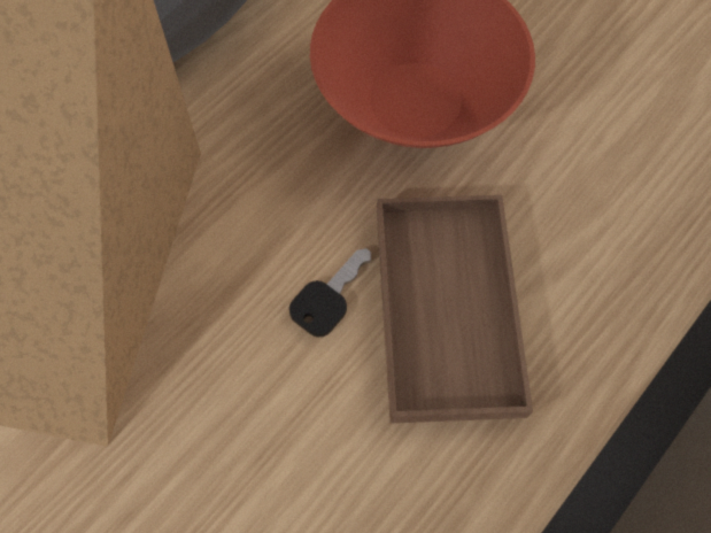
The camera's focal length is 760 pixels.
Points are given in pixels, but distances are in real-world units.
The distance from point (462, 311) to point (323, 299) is 5 cm.
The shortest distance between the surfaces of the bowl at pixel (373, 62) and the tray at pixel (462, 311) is 2 cm.
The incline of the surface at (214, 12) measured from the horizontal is 23°.
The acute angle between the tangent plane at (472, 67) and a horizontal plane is 49°.
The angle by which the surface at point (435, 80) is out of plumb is 90°.
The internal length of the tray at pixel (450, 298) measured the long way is 9 cm.
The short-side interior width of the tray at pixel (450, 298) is 5 cm.
